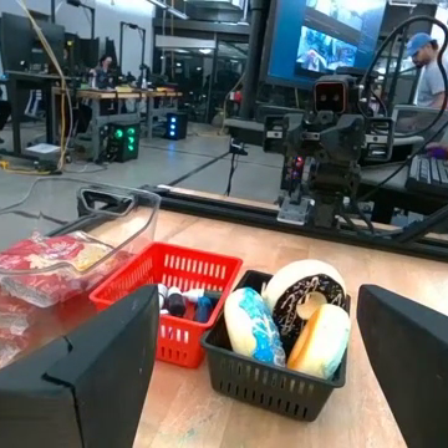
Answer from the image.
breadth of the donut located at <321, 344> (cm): 3.8
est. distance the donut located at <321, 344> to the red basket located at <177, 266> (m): 0.222
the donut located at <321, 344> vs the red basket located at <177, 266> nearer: donut
